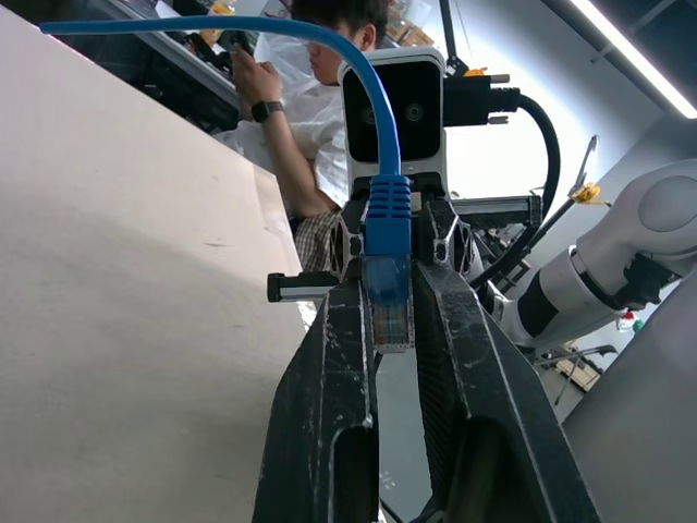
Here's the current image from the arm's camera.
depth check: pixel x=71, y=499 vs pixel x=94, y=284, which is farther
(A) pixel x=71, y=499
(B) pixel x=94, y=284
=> B
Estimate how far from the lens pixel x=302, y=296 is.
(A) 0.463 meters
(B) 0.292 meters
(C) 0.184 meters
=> C
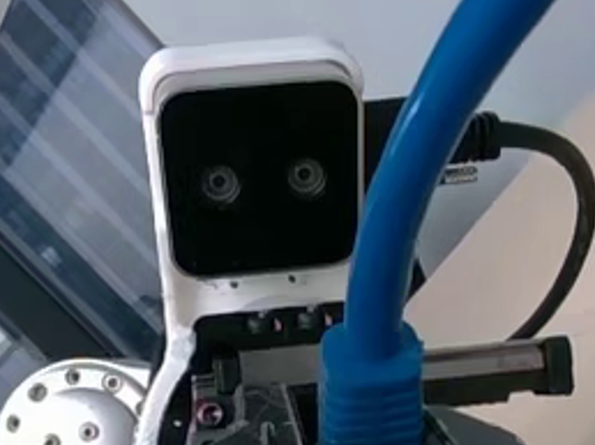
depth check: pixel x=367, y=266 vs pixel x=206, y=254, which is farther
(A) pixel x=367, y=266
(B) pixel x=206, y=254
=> B
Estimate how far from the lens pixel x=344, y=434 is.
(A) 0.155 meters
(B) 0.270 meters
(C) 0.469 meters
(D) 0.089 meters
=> D
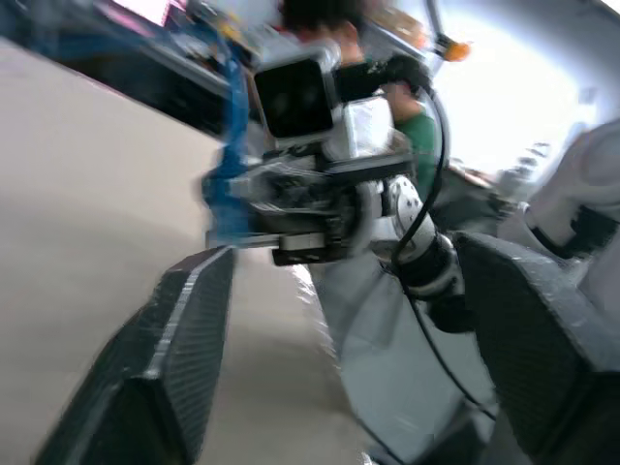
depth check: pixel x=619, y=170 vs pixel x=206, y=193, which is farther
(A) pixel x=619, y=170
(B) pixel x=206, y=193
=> A
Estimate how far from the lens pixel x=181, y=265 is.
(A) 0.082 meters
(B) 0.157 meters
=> A
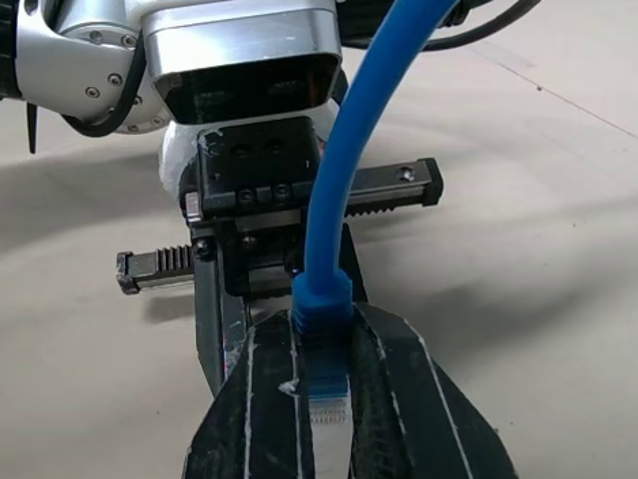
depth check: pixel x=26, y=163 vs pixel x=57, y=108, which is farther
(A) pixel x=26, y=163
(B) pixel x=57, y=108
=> A
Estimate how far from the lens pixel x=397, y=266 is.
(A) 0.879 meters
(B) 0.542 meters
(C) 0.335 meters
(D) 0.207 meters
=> D
